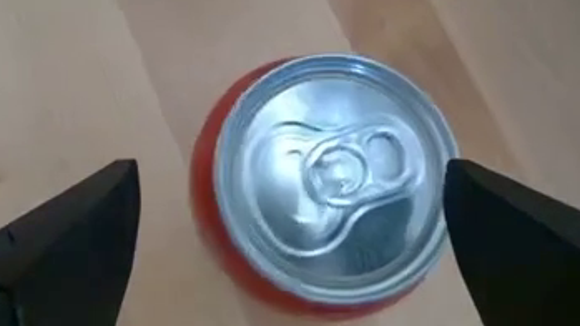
the can at x=326, y=147 forward offset from the gripper tips along the gripper's axis (centimeters): 1.3
jaw alignment to the can at x=326, y=147 (centimeters; positive means left and up): -0.8, 0.3
